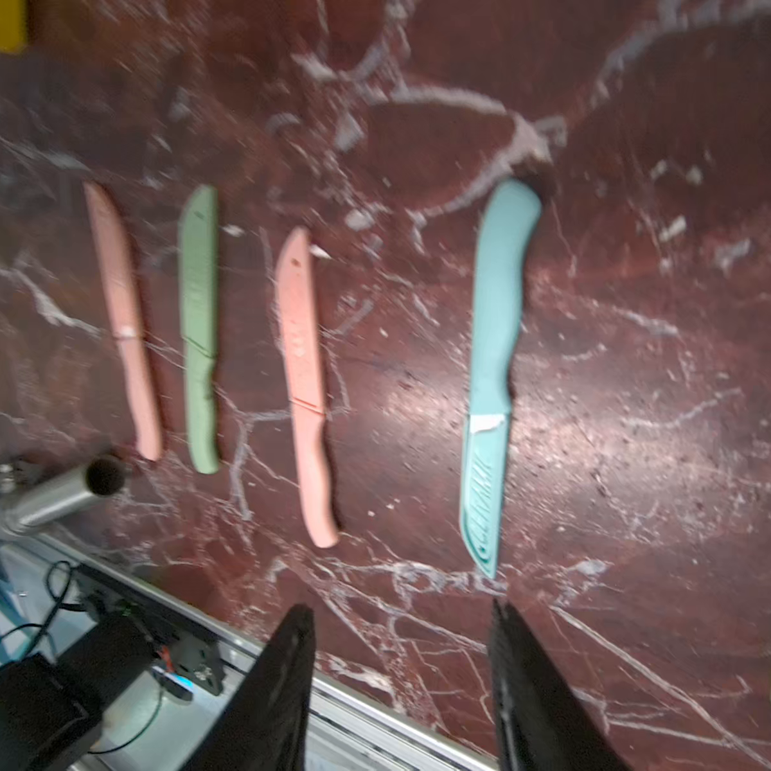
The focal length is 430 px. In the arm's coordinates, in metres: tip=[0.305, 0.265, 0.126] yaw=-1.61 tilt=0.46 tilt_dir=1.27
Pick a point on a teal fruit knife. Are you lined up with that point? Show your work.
Teal fruit knife: pixel (513, 210)
Spot straight below the gripper: (507, 424)
Offset right in the image ≈ -0.003 m
Offset up in the image ≈ 0.081 m
Image right, in the arm's axes = (cos(yaw), sin(yaw)) = (cos(-1.61), sin(-1.61)) = (-0.039, -0.999)
Image up, in the arm's axes = (-sin(yaw), cos(yaw)) = (0.999, -0.039)
Move = offset right * image right + offset up * image up = -0.003 * (-0.039, -0.999) + 0.081 * (0.999, -0.039) = (0.081, 0.000) m
Goal = tip + move = (0.305, 0.265) + (0.081, 0.000) = (0.386, 0.265) m
Length of the move = sqrt(0.081^2 + 0.000^2) = 0.081 m
Lined up (within 0.02 m)? 0.081 >= 0.02, so no
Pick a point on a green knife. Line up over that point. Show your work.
Green knife: pixel (196, 242)
Spot straight below the gripper: (507, 424)
Offset right in the image ≈ -0.167 m
Offset up in the image ≈ 0.065 m
Image right, in the arm's axes = (cos(yaw), sin(yaw)) = (cos(-1.61), sin(-1.61)) = (-0.039, -0.999)
Image up, in the arm's axes = (-sin(yaw), cos(yaw)) = (0.999, -0.039)
Move = offset right * image right + offset up * image up = -0.167 * (-0.039, -0.999) + 0.065 * (0.999, -0.039) = (0.071, 0.164) m
Goal = tip + move = (0.305, 0.265) + (0.071, 0.164) = (0.376, 0.429) m
Length of the move = sqrt(0.071^2 + 0.164^2) = 0.179 m
Lined up to begin with (within 0.02 m)? 0.179 >= 0.02, so no
